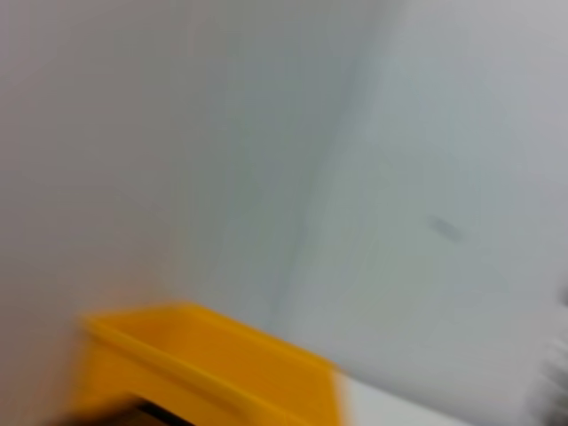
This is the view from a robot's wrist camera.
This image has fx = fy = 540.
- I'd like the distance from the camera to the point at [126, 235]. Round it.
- 44 cm
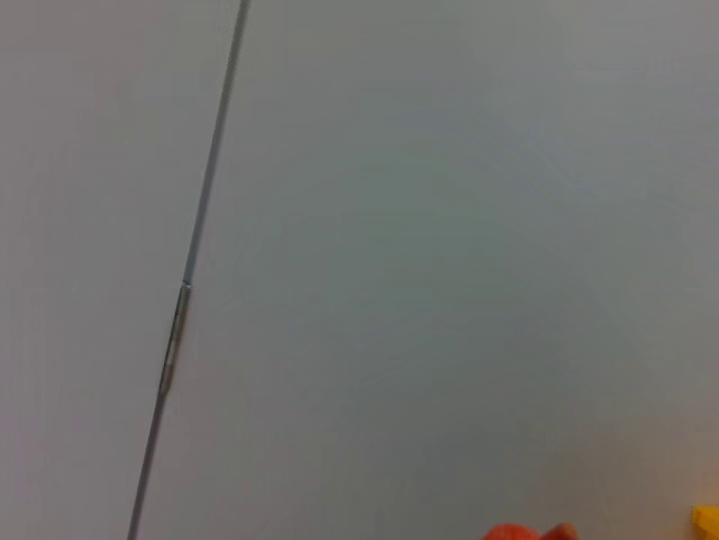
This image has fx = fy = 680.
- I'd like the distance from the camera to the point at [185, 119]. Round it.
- 27 cm
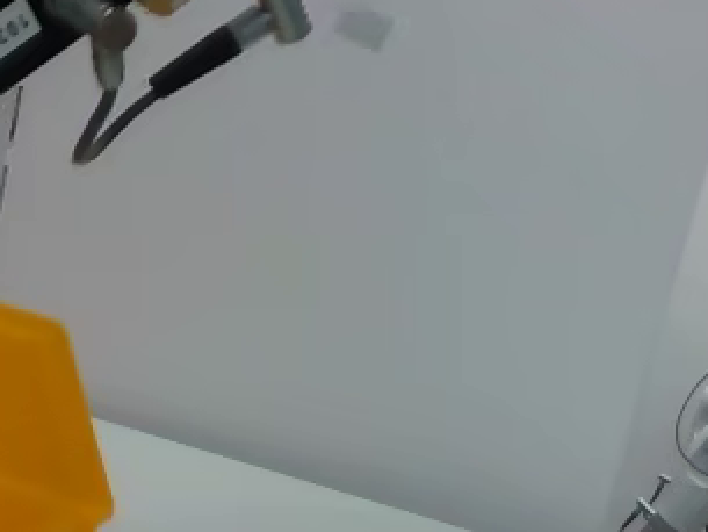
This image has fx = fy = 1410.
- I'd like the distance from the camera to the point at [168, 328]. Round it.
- 86 cm
